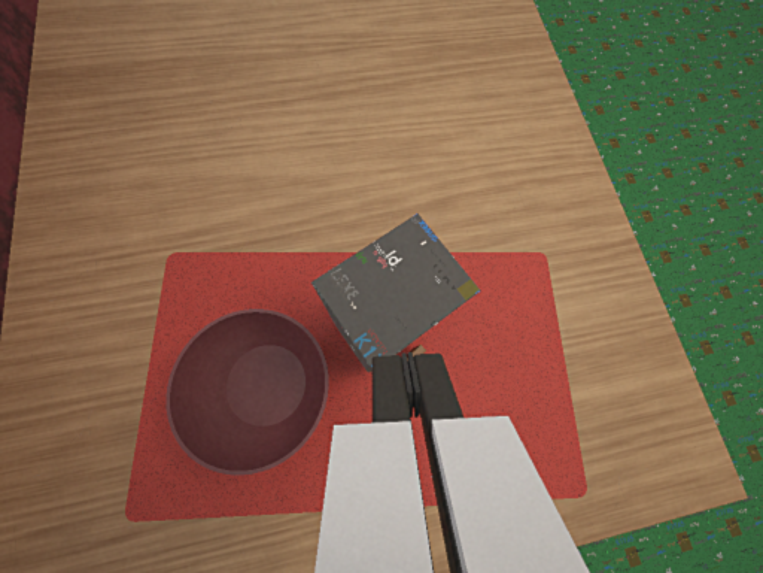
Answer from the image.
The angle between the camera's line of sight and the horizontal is 74 deg.
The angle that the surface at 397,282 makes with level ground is 0 deg.
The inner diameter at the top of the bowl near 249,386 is 145 mm.
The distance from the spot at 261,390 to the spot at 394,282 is 246 mm.
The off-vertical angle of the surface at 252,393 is 90 deg.
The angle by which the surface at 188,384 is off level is 69 deg.
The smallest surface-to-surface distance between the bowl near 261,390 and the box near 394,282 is 25 mm.
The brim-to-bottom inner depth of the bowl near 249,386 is 56 mm.
